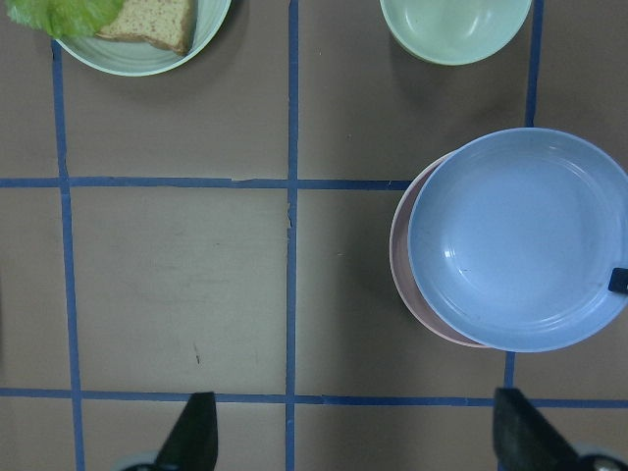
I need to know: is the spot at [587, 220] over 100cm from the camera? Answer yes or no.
No.
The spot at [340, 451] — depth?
51.7cm.
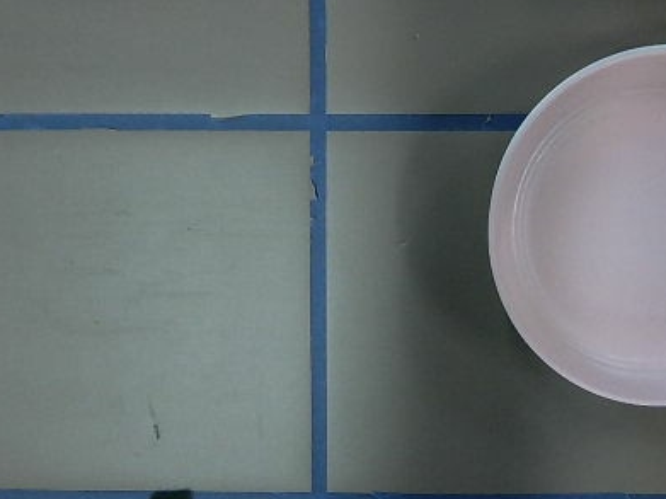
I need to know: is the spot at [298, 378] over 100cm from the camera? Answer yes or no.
No.
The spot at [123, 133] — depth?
48.1cm.
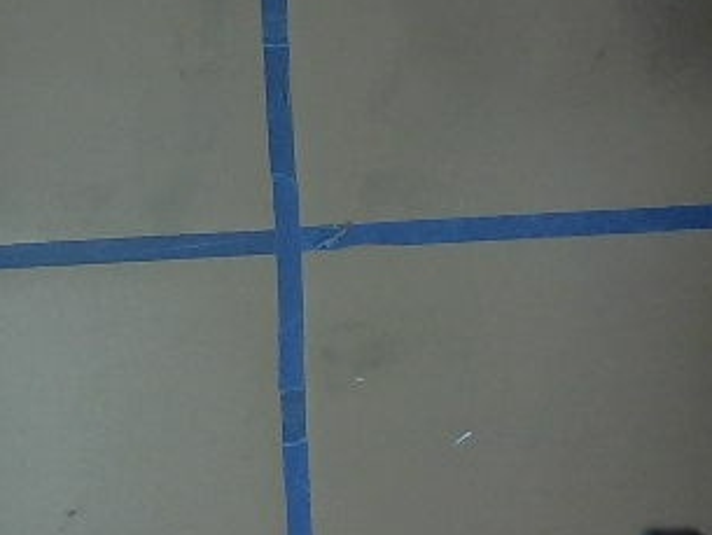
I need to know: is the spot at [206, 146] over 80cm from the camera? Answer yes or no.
No.
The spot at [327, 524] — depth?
46.0cm.
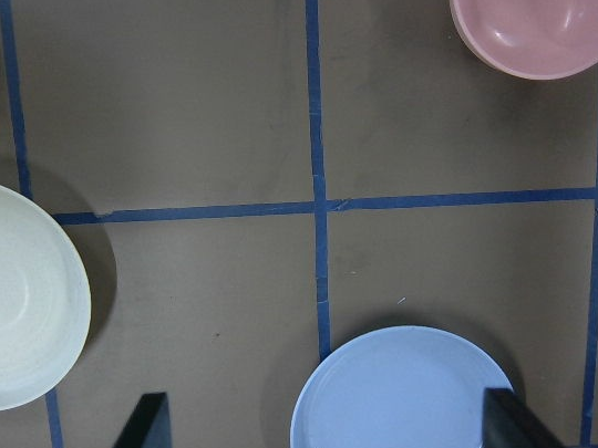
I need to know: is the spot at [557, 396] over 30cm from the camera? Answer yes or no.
Yes.
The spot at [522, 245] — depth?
44.9cm.
